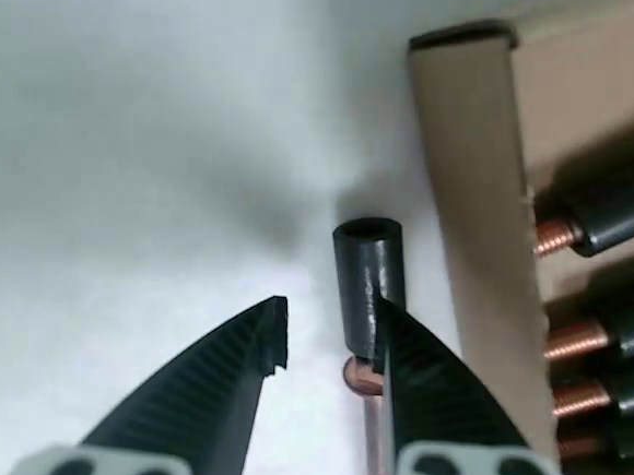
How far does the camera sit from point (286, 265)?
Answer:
Approximately 13.5 cm.
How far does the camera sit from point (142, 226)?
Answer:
Approximately 12.7 cm.
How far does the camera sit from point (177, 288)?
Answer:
Approximately 13.3 cm.
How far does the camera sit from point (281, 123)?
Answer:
Approximately 12.3 cm.
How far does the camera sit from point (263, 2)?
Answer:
Approximately 11.5 cm.
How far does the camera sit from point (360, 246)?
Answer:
Approximately 12.0 cm.
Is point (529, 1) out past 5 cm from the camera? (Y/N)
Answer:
Y
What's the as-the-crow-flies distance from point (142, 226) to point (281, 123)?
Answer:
Looks like 4.4 cm.
